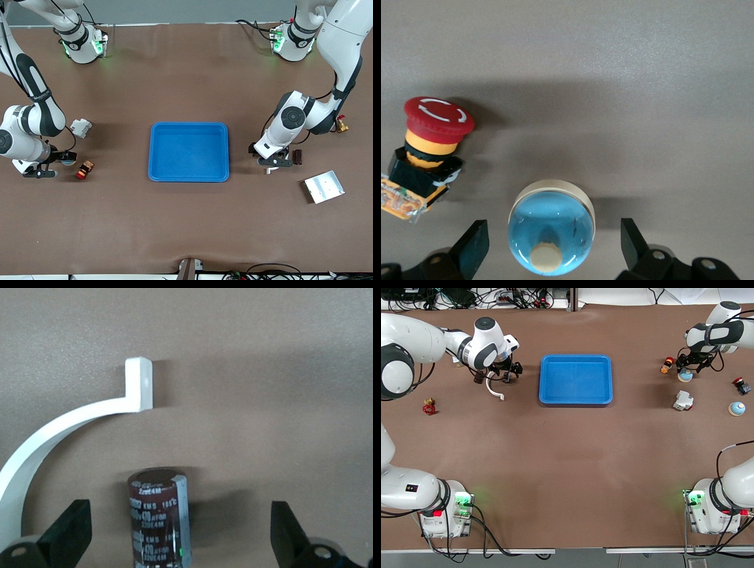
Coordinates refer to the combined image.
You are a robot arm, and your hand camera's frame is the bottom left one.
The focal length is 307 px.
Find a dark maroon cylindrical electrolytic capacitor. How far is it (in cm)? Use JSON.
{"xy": [160, 521], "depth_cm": 14.0}
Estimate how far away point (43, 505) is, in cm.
17.1
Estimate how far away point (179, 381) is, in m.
0.161
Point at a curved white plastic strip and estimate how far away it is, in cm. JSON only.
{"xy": [47, 441], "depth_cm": 14.2}
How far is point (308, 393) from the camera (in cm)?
16.0
